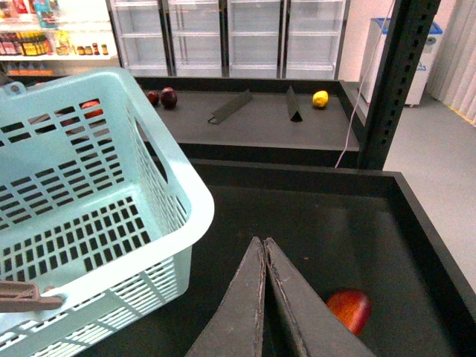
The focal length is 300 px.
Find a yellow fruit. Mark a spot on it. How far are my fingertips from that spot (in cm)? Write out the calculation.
Where the fingertips would meet: at (261, 248), depth ≈ 10.0 cm
Yellow fruit: at (320, 99), depth ≈ 124.7 cm
Ahead = object depth - fingertip depth = 124.7 - 10.0 = 114.7 cm
Right of the fingertips ≈ 33.8 cm
Down from the fingertips ≈ -37.2 cm
Distance = sqrt(ahead^2 + right^2 + down^2) = sqrt(114.7^2 + 33.8^2 + (-37.2)^2) = 125.2 cm
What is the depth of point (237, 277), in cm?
7.7
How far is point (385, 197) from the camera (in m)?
0.76
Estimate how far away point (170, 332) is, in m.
0.47
